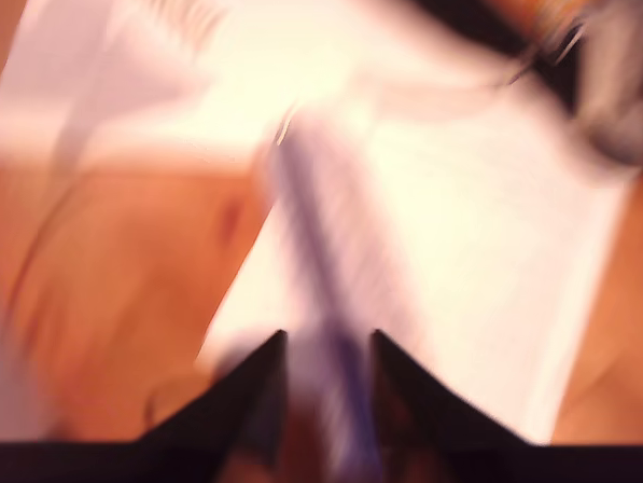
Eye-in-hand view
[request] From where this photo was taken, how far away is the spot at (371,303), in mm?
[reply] about 308 millimeters
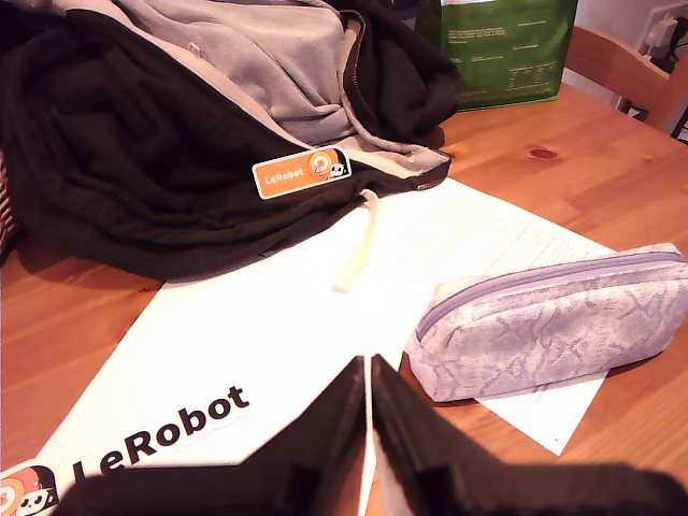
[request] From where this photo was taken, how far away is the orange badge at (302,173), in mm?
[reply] about 496 millimeters
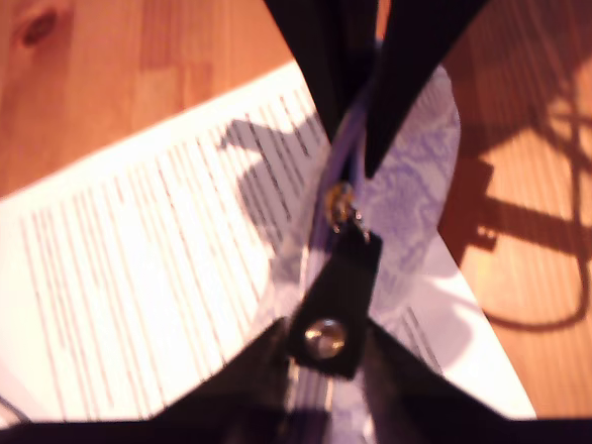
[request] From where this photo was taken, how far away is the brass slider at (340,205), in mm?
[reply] about 119 millimeters
